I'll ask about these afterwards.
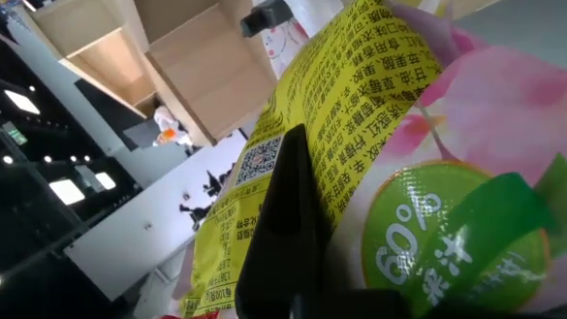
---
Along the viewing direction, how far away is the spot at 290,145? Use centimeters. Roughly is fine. 11 cm
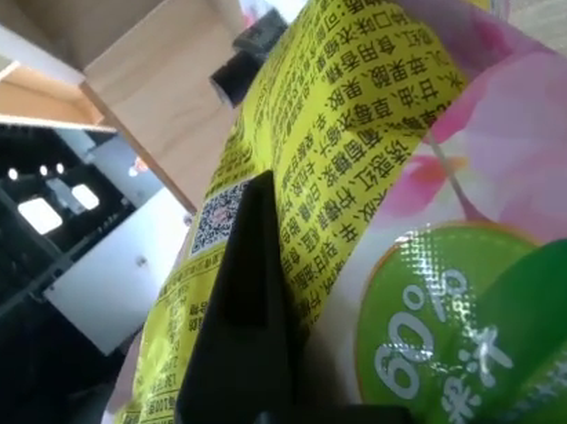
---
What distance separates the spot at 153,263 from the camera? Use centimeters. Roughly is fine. 457 cm
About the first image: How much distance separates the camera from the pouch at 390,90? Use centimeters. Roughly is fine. 9 cm
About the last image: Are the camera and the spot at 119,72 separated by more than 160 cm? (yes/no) no
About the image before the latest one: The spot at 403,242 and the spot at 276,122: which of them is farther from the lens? the spot at 276,122
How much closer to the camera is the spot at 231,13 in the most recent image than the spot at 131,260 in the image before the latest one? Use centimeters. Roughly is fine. 364 cm
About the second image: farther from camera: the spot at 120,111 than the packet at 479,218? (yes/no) yes
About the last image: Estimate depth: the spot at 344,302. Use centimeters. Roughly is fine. 8 cm
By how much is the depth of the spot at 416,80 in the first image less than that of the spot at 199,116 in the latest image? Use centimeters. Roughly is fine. 67 cm
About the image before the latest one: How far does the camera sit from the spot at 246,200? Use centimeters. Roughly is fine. 13 cm
